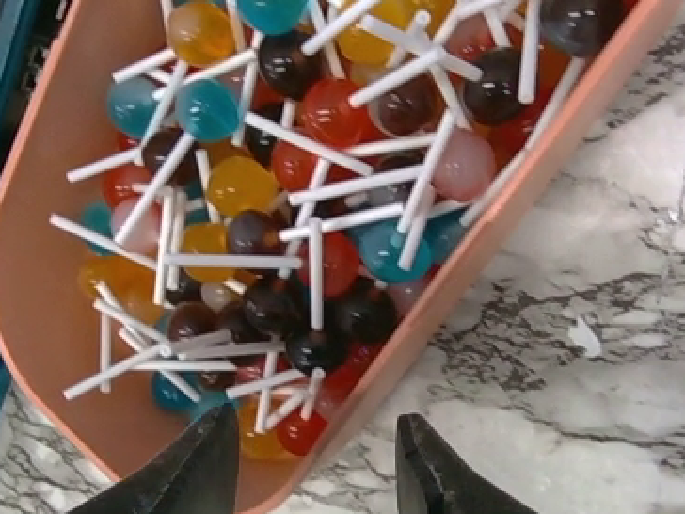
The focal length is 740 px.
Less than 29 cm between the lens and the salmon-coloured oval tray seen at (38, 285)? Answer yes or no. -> yes
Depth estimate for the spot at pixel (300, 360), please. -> approximately 16.6 cm
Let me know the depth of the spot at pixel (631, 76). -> approximately 15.8 cm
